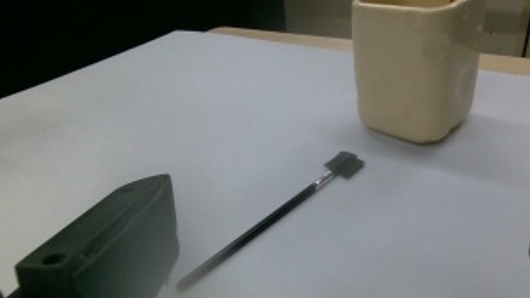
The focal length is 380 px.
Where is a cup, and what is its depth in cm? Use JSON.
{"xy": [417, 30], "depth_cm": 25.5}
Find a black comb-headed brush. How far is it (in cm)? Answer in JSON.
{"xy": [342, 166], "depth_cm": 30.0}
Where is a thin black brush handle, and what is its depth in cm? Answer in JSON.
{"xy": [211, 264], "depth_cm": 23.5}
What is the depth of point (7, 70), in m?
0.869
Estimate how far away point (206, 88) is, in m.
0.466
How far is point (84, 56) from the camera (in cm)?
98.5
